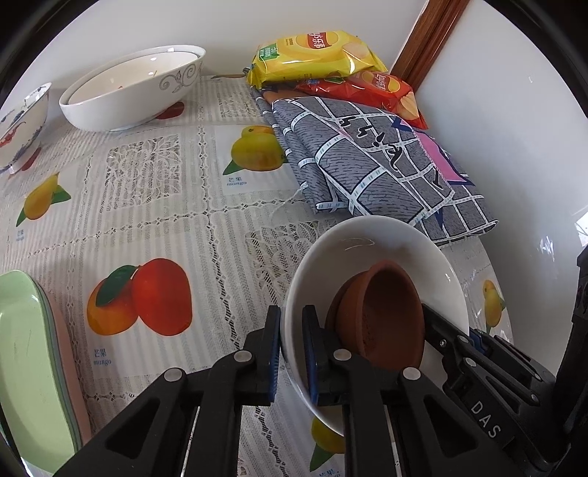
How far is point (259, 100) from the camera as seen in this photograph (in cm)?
24.4

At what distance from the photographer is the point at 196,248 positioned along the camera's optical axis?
0.489 ft

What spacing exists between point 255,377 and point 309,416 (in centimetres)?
8.2

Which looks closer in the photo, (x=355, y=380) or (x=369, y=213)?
(x=355, y=380)

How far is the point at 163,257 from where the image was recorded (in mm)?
140

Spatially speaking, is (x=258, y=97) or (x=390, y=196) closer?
(x=390, y=196)

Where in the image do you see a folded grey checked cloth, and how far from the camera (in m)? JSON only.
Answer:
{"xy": [371, 165], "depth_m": 0.146}

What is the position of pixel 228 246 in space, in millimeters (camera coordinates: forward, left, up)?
(155, 44, 6)

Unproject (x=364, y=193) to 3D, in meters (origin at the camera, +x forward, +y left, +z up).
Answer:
(0.144, -0.051, 0.042)

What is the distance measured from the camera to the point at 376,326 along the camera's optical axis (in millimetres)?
129

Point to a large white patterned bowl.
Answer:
(129, 92)

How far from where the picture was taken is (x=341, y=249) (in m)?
0.117

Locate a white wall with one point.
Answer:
(496, 128)

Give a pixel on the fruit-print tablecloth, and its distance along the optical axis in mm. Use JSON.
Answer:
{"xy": [147, 206], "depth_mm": 152}

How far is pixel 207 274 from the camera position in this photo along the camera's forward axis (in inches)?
5.67

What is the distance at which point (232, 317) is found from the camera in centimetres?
13.6

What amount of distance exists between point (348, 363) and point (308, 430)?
3.41 inches

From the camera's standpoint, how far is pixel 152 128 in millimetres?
188

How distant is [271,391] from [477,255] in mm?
319

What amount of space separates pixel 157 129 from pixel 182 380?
244 millimetres

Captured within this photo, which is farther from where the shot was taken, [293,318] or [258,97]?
[258,97]

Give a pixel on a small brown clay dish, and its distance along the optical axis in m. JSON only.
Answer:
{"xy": [382, 316], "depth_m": 0.129}

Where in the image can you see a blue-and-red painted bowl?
(22, 121)
